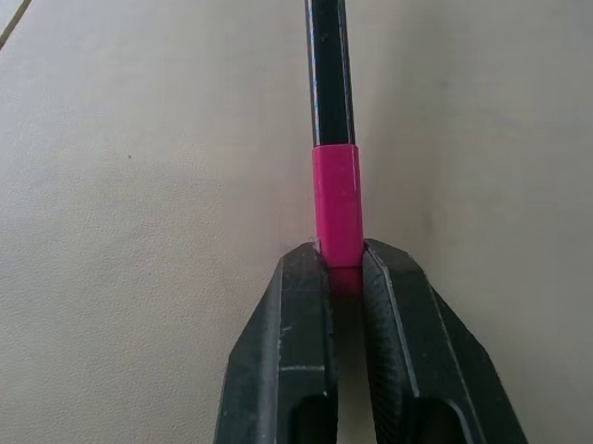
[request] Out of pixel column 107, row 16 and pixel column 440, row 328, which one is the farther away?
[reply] pixel column 107, row 16
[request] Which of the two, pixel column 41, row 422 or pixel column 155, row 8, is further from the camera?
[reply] pixel column 155, row 8
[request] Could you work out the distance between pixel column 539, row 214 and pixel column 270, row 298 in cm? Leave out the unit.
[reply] 6.7
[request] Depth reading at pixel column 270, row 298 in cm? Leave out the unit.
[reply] 8.1
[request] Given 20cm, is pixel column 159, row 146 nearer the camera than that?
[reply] Yes.
